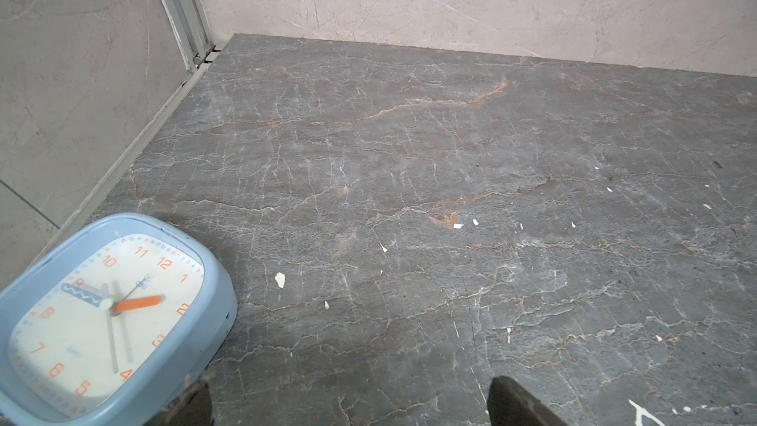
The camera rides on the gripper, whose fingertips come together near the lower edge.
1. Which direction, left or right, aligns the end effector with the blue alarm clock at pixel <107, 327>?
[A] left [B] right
[A]
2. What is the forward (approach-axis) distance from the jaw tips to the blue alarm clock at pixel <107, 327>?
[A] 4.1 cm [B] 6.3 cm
[A]
